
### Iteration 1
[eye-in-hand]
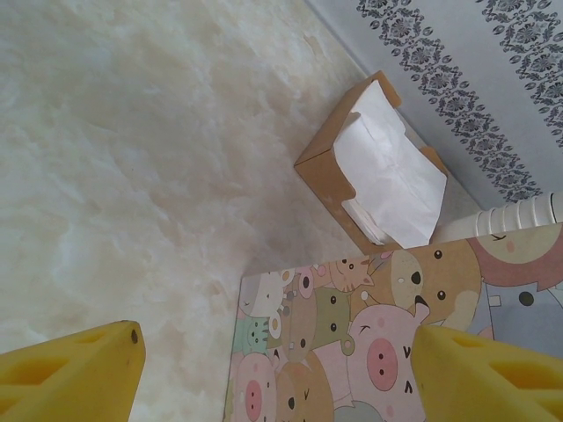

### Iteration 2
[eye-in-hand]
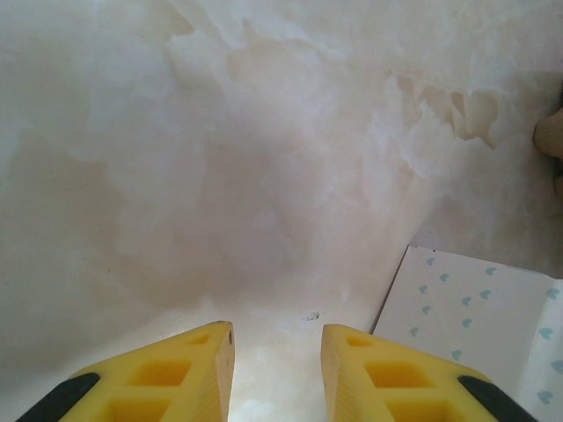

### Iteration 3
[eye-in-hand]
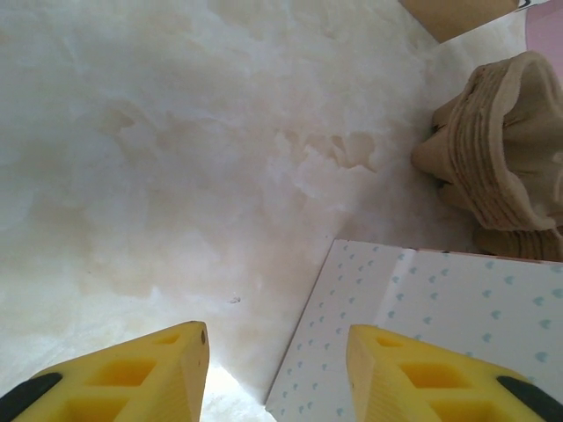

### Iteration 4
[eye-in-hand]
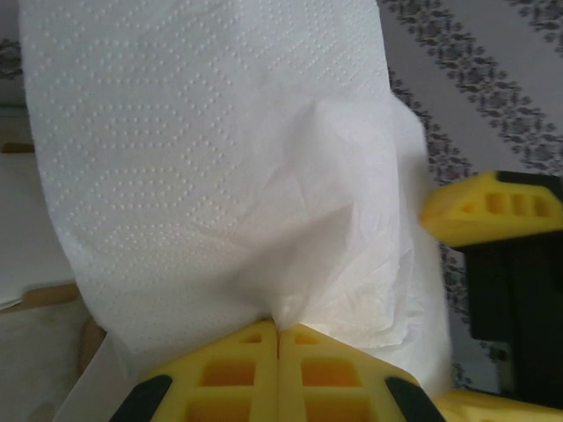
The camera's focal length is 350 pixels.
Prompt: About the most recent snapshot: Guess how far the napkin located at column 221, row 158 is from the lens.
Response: around 7.8 cm

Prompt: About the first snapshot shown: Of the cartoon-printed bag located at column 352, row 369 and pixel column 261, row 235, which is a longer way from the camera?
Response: pixel column 261, row 235

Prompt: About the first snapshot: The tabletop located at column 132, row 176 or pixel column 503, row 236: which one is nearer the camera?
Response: pixel column 503, row 236

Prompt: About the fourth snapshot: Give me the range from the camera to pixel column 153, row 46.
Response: around 7.2 cm

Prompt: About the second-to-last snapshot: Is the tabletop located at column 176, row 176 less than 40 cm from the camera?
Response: yes

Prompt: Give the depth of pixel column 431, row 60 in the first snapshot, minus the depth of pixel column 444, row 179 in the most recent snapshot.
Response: -10.0 cm

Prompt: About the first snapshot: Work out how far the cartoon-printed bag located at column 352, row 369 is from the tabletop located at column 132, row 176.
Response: around 22.3 cm

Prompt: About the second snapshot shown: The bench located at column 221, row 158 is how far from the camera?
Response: around 10.9 cm

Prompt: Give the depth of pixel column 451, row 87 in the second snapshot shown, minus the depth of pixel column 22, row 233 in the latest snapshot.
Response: -24.6 cm

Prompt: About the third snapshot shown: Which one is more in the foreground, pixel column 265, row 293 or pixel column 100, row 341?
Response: pixel column 100, row 341

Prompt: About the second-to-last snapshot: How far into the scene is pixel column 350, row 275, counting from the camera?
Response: around 19.9 cm

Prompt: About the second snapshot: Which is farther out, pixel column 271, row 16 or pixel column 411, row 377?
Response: pixel column 271, row 16

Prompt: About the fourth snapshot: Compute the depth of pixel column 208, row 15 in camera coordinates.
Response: around 7.2 cm

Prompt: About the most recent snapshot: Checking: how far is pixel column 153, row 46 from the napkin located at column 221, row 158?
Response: around 2.7 cm

